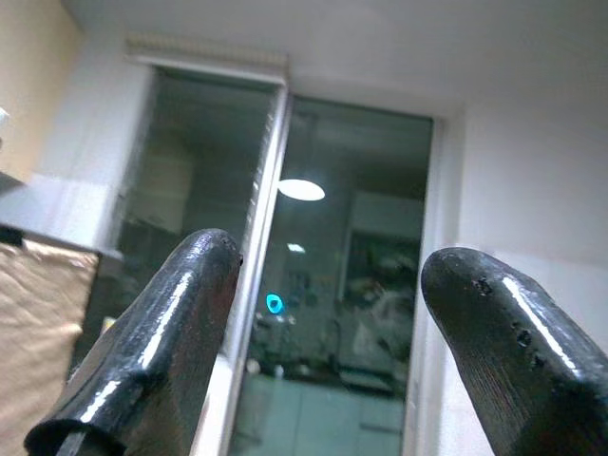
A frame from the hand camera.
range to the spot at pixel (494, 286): 2.9 in.
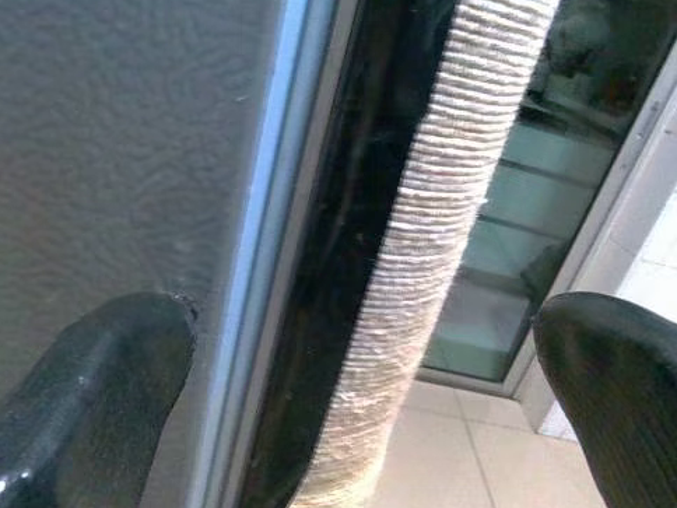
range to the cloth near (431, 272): 4.1 in.
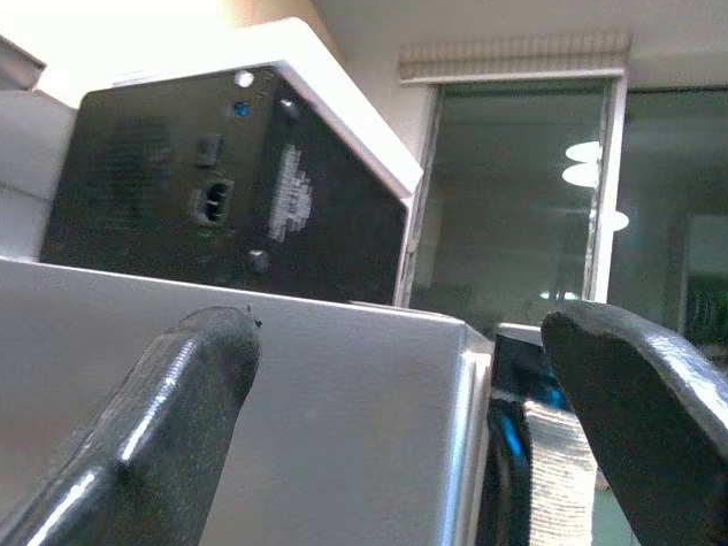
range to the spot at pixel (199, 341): 2.9 in.
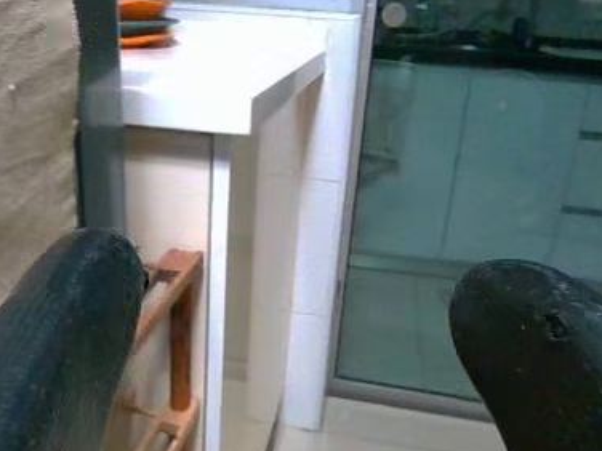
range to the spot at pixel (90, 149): 15.8 in.
